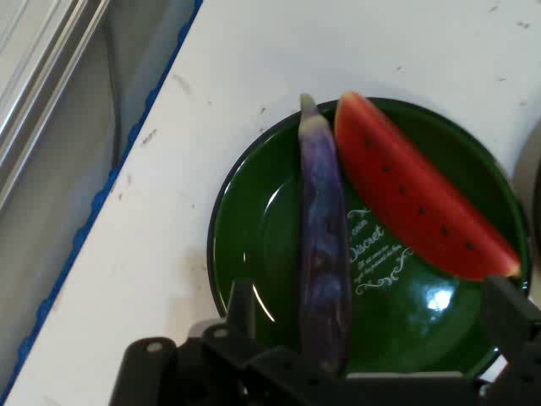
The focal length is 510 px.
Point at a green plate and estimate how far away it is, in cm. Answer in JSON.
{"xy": [254, 244], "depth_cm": 40.5}
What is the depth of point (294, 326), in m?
0.390
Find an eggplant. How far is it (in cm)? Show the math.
Position in the image: (322, 254)
Endpoints: (301, 235), (347, 235)
Size in pixels = 347 - 301 = 46 px
Physical size ~ 3.2 cm
Distance from the camera = focal length * physical size / size in pixels = 510 * 3.2 / 46 = 35.5 cm
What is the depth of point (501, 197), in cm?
36.6
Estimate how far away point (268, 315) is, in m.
0.395
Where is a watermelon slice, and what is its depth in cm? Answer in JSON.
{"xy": [414, 194], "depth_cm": 34.1}
